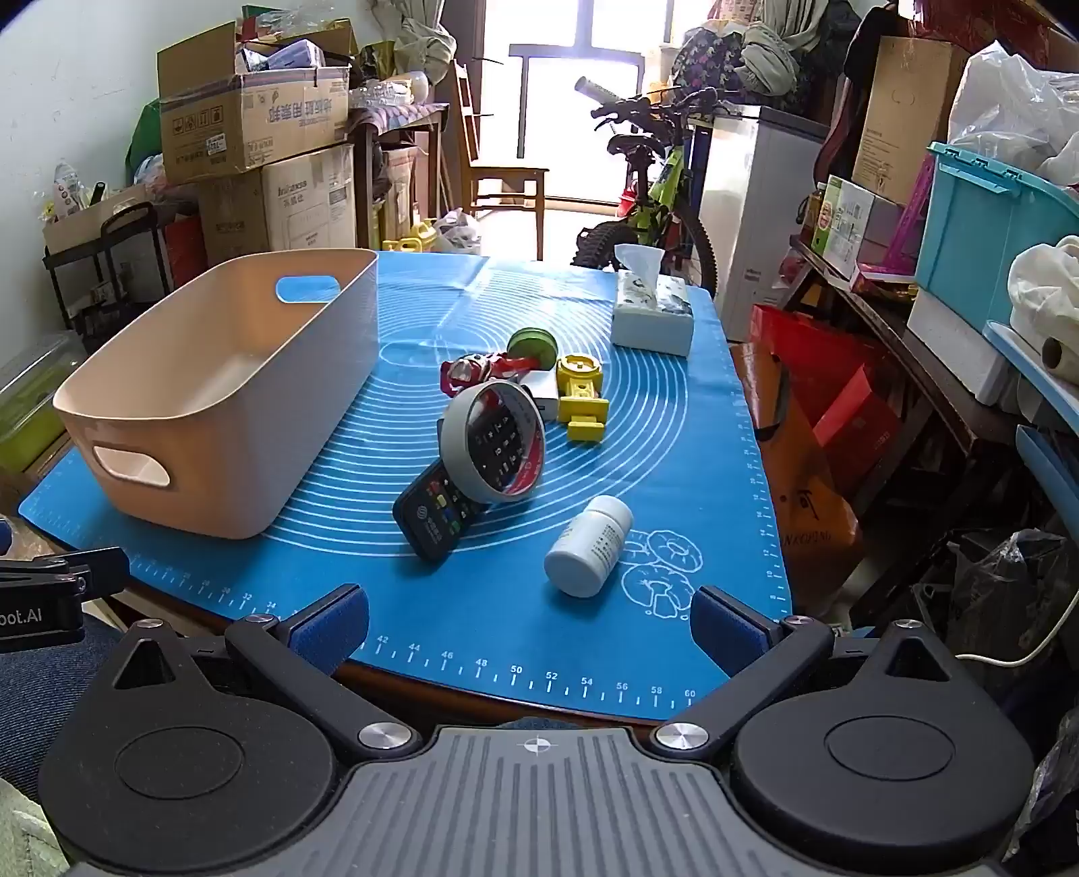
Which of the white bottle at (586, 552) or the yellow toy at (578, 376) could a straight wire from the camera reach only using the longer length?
The yellow toy.
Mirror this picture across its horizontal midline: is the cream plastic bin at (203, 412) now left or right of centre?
Left.
